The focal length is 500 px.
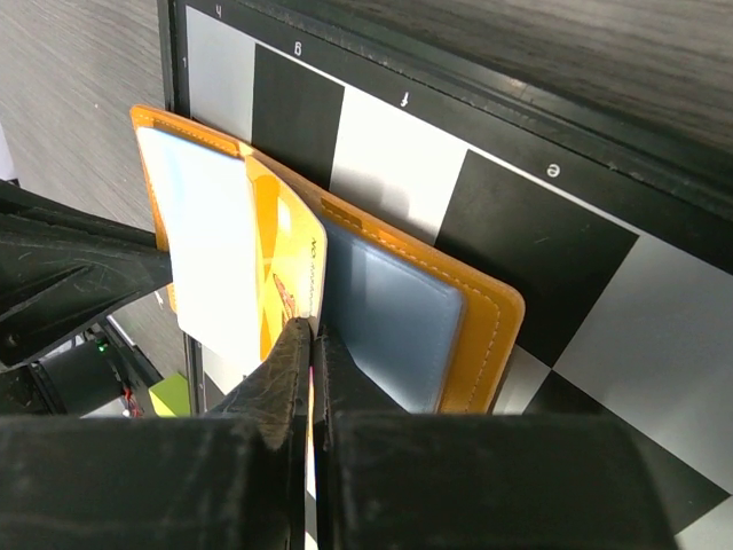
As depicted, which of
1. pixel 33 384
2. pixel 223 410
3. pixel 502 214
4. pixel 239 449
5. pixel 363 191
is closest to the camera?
pixel 239 449

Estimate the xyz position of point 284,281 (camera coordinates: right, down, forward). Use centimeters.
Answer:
(-2.6, 0.2, 15.2)

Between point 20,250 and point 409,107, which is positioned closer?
point 409,107

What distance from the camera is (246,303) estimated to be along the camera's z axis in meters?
0.183

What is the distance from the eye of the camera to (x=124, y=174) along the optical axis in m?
0.291

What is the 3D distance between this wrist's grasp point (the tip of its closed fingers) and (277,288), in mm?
21

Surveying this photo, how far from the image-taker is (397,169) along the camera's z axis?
0.117m

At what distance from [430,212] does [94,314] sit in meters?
0.162

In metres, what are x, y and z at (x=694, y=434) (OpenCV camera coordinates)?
(0.059, 0.029, 0.093)

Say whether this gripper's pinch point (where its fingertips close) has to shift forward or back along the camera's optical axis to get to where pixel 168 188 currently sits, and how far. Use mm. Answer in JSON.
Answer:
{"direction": "forward", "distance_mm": 31}

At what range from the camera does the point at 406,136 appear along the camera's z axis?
0.112 m

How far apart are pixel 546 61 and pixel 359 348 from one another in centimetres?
8.1

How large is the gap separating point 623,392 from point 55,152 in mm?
425

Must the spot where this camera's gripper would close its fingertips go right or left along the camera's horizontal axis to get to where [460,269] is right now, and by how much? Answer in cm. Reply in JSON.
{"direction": "right", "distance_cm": 3.6}

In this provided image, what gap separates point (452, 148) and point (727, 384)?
64 mm

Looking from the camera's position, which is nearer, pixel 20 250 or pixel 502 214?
pixel 502 214

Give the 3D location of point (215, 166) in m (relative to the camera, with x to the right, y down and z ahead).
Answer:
(-0.049, -0.035, 0.158)

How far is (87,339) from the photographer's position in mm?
457

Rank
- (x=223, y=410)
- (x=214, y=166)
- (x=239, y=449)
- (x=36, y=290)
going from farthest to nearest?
(x=36, y=290) > (x=214, y=166) > (x=223, y=410) > (x=239, y=449)

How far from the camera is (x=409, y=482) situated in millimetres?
32

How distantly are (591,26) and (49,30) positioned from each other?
32.2cm

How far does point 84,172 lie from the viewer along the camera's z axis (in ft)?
1.126

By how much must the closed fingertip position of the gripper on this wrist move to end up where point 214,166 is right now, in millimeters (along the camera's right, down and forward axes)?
(-34, -53, 10)

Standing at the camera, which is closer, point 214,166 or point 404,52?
point 404,52

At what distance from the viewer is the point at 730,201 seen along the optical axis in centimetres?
7.6

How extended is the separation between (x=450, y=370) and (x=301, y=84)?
82 millimetres

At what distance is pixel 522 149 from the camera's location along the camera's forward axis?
0.095 m
